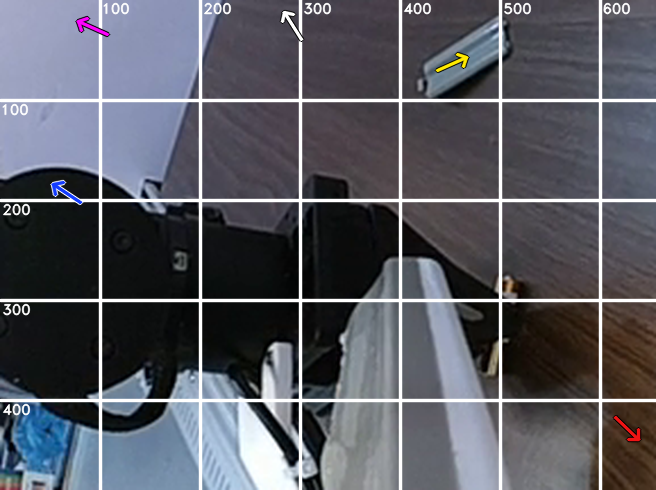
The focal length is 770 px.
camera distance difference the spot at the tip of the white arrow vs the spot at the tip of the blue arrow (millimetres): 450
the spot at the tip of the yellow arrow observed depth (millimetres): 381
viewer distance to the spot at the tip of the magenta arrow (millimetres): 797
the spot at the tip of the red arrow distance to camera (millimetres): 259
